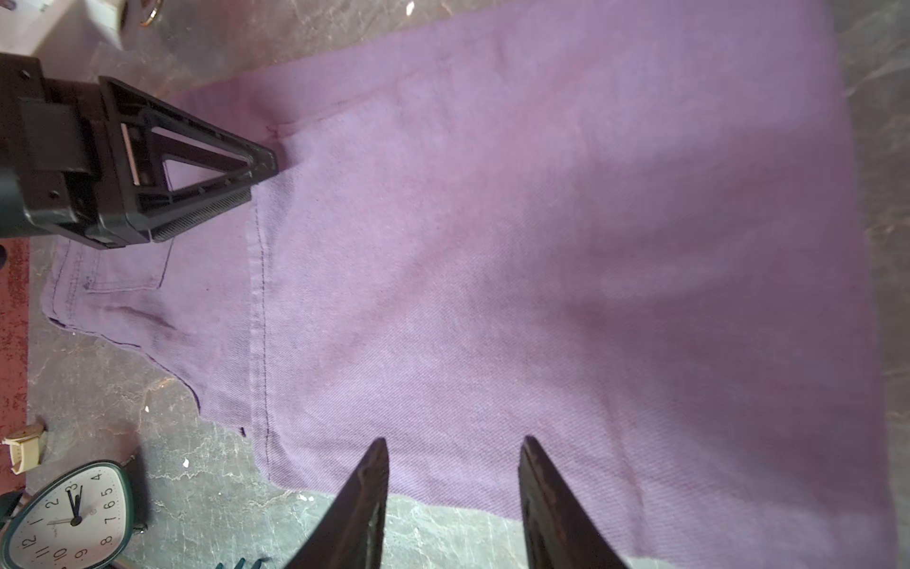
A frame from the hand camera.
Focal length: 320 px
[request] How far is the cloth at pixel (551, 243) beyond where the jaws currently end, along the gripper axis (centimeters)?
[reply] about 8.9 centimeters
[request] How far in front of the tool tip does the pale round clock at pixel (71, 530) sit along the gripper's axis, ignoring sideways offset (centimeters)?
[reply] about 10.2 centimeters
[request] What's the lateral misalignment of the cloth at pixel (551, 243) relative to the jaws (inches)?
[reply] right 2.1 inches
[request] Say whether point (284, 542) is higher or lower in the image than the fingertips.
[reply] lower
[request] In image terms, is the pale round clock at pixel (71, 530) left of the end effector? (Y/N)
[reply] Y
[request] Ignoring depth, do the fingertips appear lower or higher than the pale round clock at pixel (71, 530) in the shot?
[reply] higher
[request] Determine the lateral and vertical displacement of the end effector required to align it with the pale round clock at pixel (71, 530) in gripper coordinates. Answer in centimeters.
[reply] left 33.8 centimeters, down 23.2 centimeters
